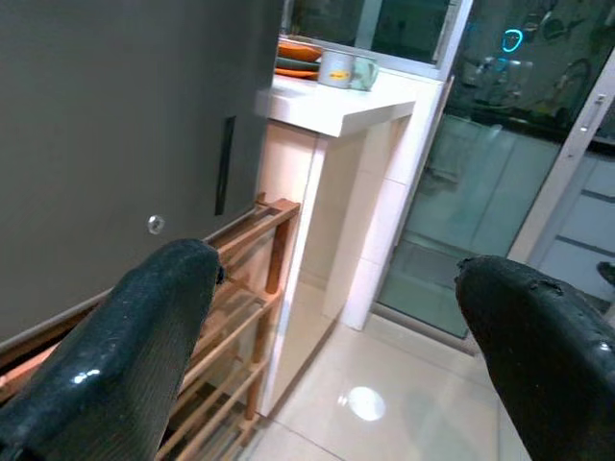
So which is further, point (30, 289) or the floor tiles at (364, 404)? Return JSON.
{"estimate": "floor tiles at (364, 404)"}

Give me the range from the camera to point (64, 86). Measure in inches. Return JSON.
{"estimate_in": 9.8}

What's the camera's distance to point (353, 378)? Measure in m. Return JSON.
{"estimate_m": 1.138}

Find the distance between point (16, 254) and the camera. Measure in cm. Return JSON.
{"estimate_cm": 25.9}

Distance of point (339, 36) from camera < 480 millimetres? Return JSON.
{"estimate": false}

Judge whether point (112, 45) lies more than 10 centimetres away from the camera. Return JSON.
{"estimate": true}

